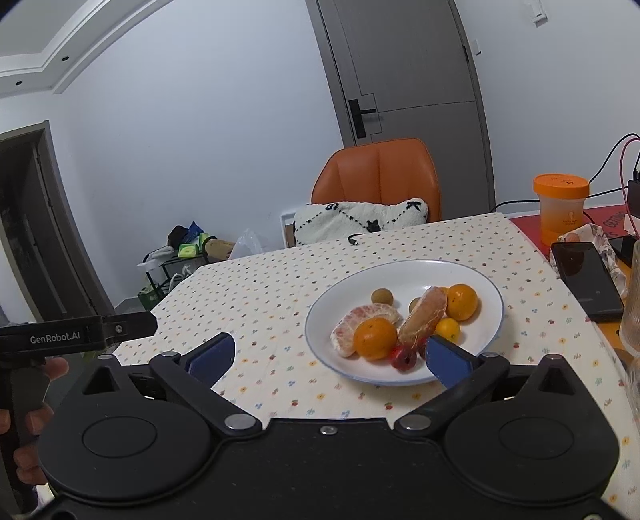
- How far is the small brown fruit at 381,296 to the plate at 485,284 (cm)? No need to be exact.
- 12 cm
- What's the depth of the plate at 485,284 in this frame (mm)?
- 294 mm
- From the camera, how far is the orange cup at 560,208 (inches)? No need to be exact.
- 14 in
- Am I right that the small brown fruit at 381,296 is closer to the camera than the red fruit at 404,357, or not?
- no
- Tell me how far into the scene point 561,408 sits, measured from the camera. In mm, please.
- 49 mm
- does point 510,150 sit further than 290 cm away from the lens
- no
